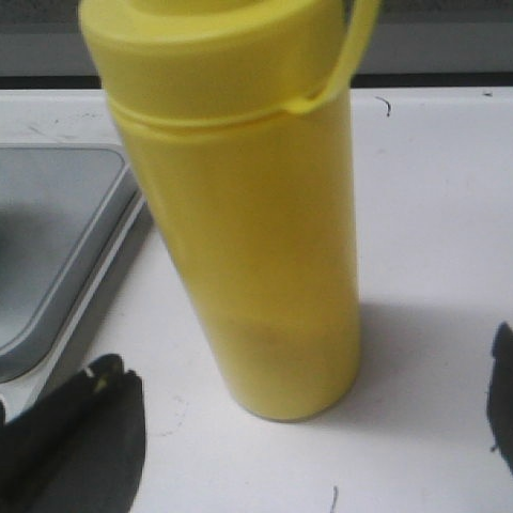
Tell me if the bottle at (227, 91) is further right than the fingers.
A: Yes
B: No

B

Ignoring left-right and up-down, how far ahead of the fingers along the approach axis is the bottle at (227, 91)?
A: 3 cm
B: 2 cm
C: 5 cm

B

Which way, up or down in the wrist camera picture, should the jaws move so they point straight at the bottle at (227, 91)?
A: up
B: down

A

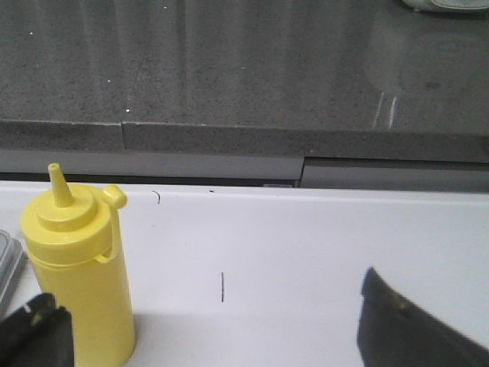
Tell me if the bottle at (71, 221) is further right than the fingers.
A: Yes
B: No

B

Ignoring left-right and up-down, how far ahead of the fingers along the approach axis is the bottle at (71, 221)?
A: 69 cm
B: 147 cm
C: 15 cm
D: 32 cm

C

